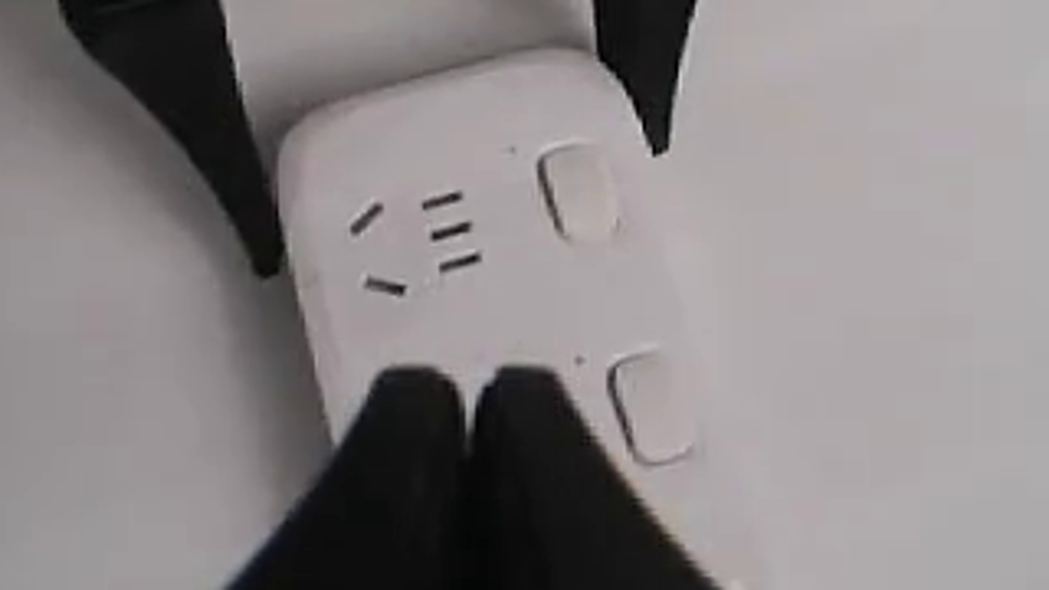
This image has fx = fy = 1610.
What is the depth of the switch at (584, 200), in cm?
30.5
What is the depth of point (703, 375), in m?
0.288
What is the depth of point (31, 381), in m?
0.319
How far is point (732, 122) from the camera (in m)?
0.340
